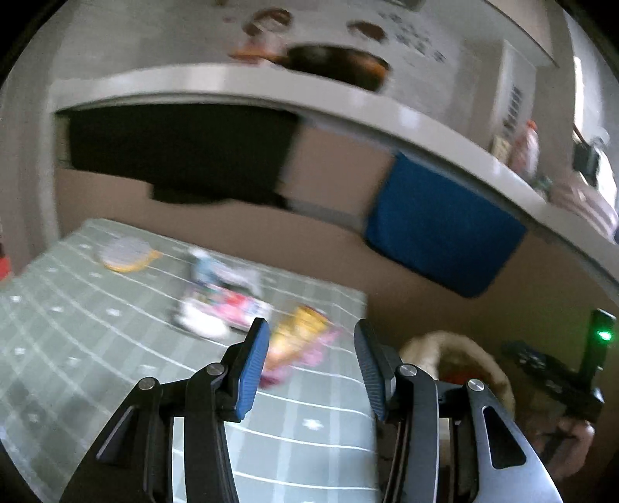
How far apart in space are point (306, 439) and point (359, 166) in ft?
1.278

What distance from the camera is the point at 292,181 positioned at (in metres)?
0.387

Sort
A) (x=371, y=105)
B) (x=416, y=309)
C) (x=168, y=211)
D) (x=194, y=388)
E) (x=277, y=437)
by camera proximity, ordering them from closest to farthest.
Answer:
1. (x=194, y=388)
2. (x=277, y=437)
3. (x=371, y=105)
4. (x=168, y=211)
5. (x=416, y=309)

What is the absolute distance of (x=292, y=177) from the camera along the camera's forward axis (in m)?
0.384

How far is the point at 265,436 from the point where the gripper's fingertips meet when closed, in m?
0.152

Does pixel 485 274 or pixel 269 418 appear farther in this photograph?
pixel 485 274

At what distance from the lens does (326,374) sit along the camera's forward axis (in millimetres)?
275

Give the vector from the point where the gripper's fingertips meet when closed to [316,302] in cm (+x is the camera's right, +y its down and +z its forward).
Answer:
(1.2, 3.7, 26.9)

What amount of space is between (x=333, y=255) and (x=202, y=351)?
28.6 cm

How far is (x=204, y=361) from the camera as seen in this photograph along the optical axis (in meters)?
0.237

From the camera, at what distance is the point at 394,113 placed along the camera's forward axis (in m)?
0.298

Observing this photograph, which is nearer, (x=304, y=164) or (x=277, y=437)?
(x=277, y=437)

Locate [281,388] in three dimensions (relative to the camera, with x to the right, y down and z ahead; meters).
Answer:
(-0.032, 0.144, 0.240)

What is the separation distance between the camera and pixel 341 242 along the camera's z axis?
0.432 m

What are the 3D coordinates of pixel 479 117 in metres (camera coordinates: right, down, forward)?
(0.679, -0.573, 0.635)

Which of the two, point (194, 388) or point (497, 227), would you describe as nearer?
point (194, 388)

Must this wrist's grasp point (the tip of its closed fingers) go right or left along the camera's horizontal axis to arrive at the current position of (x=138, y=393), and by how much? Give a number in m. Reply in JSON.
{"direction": "left", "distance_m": 0.057}

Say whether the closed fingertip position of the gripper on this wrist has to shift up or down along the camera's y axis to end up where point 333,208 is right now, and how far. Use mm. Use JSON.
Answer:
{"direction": "up", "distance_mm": 126}

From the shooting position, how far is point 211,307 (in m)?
0.274

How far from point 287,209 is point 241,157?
4.87 inches

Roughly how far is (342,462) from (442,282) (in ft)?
1.333

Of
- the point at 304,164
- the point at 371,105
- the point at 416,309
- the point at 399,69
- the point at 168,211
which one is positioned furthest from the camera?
the point at 399,69

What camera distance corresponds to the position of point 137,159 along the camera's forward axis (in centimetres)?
35.9

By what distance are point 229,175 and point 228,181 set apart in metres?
0.011

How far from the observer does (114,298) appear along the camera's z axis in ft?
0.832

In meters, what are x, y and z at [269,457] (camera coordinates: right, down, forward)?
(-0.038, 0.183, 0.163)

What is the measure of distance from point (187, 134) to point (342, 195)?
11.84 inches
